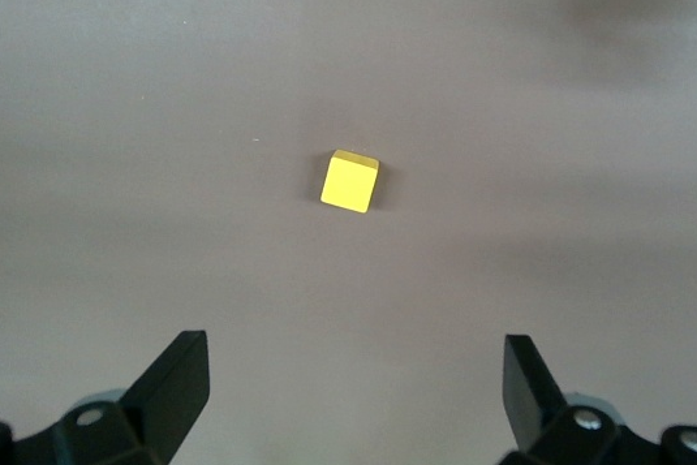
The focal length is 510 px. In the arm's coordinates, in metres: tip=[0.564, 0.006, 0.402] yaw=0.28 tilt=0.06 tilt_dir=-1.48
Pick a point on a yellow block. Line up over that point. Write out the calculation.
Yellow block: pixel (352, 173)
Spot straight below the gripper: (384, 154)
Gap right in the image ≈ -0.032 m
Gap up in the image ≈ -0.013 m
Image right, in the arm's axes = (cos(yaw), sin(yaw)) = (cos(0.28), sin(0.28)) = (0.961, 0.276)
Image up, in the arm's axes = (-sin(yaw), cos(yaw)) = (-0.276, 0.961)
Move = gap right × image right + gap up × image up = -0.032 × (0.961, 0.276) + (-0.013) × (-0.276, 0.961) = (-0.027, -0.021) m
Target = tip + move = (0.564, 0.006) + (-0.027, -0.021) = (0.537, -0.015) m
Length of the move = √((-0.027)² + (-0.021)²) = 0.034 m
Lined up before moving (within 0.02 m)? 0.034 ≥ 0.02, so no
